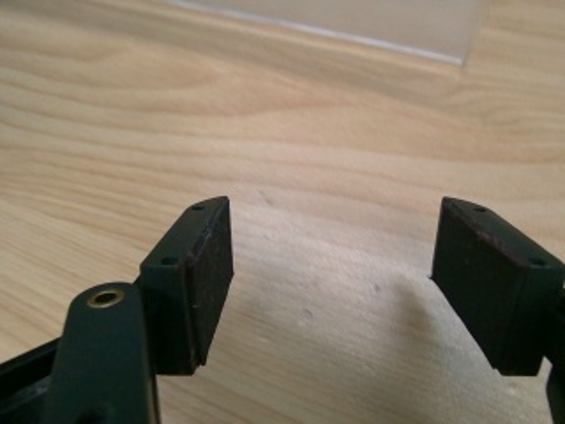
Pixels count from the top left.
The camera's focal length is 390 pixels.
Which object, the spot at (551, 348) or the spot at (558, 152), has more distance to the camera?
The spot at (558, 152) is further.
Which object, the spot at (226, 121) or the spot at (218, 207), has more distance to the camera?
The spot at (226, 121) is further.
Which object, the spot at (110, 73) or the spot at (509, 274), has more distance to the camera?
The spot at (110, 73) is further.
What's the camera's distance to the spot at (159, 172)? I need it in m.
It's roughly 0.142 m from the lens.
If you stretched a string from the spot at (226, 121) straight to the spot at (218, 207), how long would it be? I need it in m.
The distance is about 0.072 m.
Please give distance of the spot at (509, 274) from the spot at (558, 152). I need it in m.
The distance is about 0.098 m.
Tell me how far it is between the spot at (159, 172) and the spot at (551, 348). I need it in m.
Somewhere around 0.126 m.
